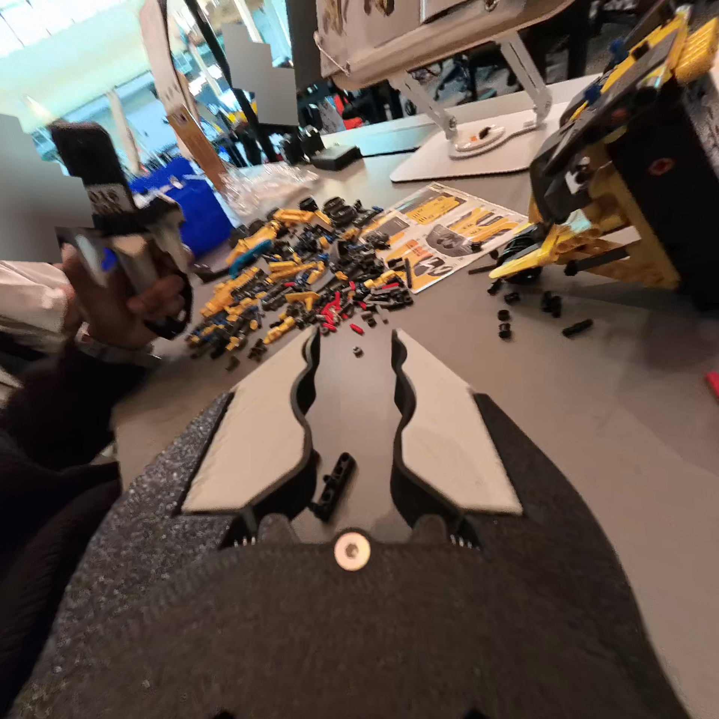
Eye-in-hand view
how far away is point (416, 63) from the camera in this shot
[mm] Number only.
316
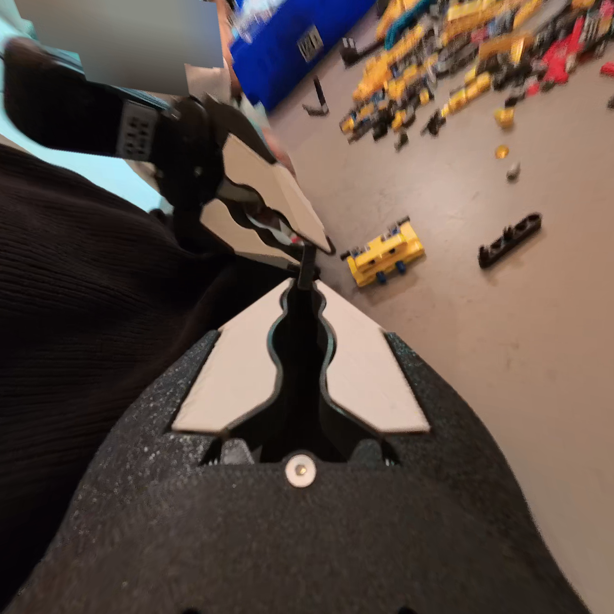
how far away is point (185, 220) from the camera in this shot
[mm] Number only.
207
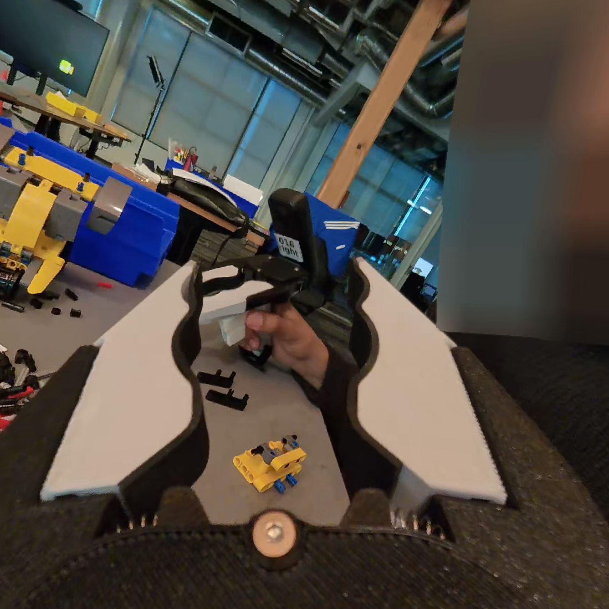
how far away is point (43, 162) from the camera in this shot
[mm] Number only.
317
